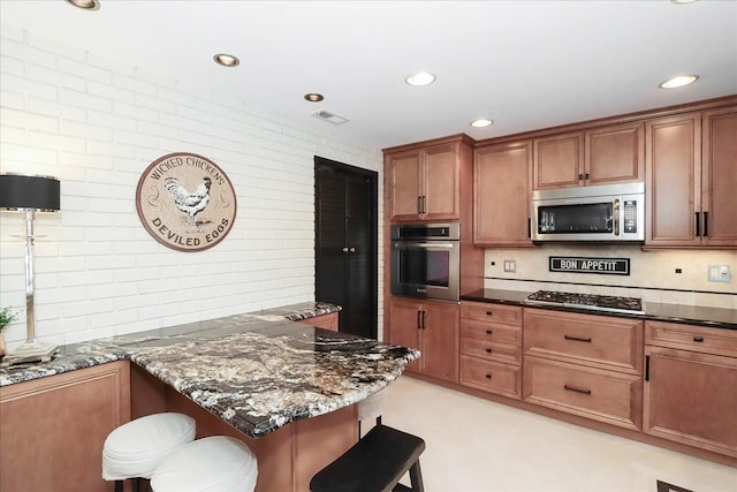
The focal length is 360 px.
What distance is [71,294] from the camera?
1.83 m

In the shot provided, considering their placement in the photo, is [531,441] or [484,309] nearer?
[531,441]

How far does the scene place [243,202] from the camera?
8.47ft

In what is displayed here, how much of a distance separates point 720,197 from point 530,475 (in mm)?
2272

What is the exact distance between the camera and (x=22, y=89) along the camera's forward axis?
1670 mm

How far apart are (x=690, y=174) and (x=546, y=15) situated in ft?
6.21

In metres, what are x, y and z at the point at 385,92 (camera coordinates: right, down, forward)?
(0.11, -1.02, 2.37)

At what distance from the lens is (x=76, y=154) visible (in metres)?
1.83

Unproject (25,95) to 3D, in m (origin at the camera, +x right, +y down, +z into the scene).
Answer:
(-1.62, -0.71, 1.68)

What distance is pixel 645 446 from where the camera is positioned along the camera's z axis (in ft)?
8.17

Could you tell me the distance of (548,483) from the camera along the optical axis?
2117mm

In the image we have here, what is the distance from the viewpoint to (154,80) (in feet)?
6.97

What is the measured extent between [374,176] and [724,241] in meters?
2.82

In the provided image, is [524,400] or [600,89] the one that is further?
[524,400]

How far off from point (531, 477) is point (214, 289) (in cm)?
233

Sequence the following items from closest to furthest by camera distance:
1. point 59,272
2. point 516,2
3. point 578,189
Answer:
point 516,2 → point 59,272 → point 578,189

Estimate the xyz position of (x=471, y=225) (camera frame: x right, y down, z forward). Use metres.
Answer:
(1.03, -0.21, 3.55)

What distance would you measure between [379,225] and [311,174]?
104 centimetres

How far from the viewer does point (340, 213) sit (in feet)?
11.3

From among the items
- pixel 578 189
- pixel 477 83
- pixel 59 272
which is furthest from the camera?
pixel 578 189

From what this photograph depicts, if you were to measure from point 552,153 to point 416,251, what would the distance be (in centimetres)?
151

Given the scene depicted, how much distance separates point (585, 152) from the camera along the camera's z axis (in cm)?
295

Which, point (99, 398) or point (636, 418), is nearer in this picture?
point (99, 398)
